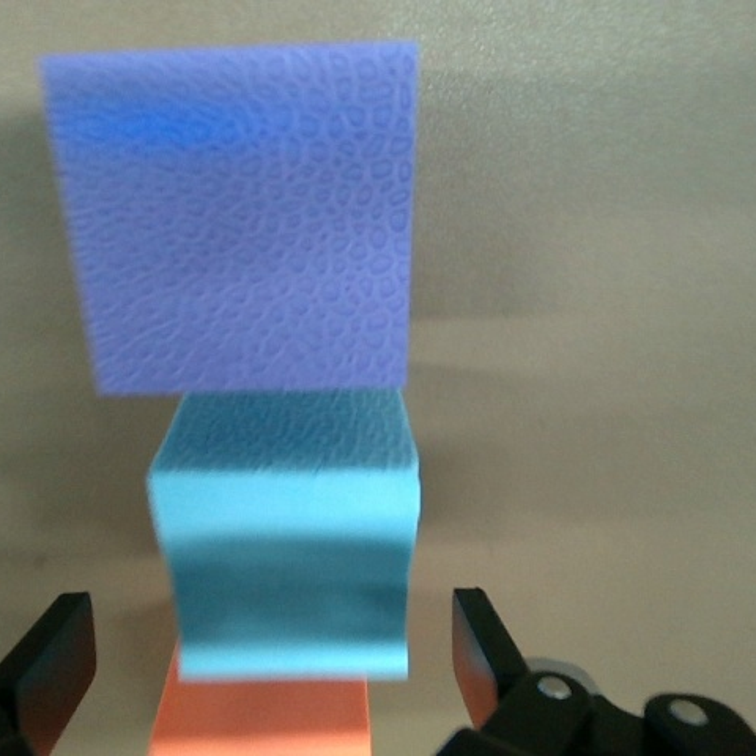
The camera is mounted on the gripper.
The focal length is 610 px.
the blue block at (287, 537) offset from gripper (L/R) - Right: 0.2 in.
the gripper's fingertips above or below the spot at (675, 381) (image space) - Below.
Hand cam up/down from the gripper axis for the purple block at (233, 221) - Up.
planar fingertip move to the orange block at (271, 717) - Left: 0.1 in / down: 1.6 in.
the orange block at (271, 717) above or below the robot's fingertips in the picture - Below.
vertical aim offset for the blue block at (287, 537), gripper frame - Up: 1.1 in.
